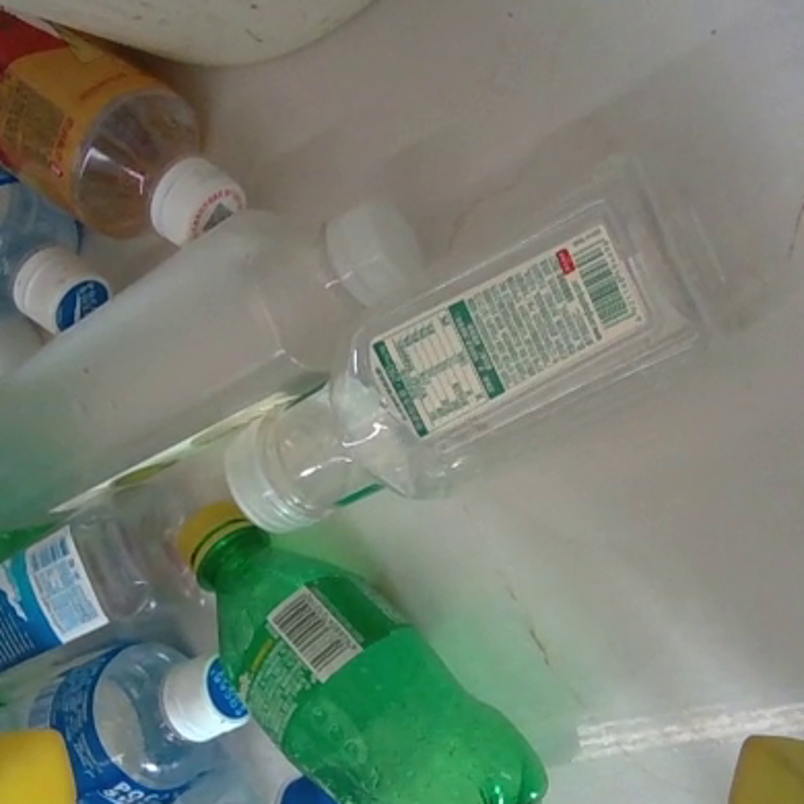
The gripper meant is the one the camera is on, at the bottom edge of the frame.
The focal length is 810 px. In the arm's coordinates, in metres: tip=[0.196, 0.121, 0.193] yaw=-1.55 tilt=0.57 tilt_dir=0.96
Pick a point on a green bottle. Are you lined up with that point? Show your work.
Green bottle: at (376, 712)
Spot straight below the gripper: (666, 518)
Gap right in the image ≈ -0.076 m
Gap up in the image ≈ -0.059 m
Image right, in the arm's axes = (cos(yaw), sin(yaw)) = (cos(-1.55), sin(-1.55)) = (0.021, -1.000)
Image up, in the arm's axes = (-sin(yaw), cos(yaw)) = (1.000, 0.021)
Move = gap right · image right + gap up · image up = -0.076 · (0.021, -1.000) + (-0.059) · (1.000, 0.021) = (-0.061, 0.075) m
Goal = tip + move = (0.196, 0.121) + (-0.061, 0.075) = (0.135, 0.196) m
Distance to move = √((-0.061)² + 0.075²) = 0.097 m
Lined up (within 0.02 m)? 0.097 ≥ 0.02, so no
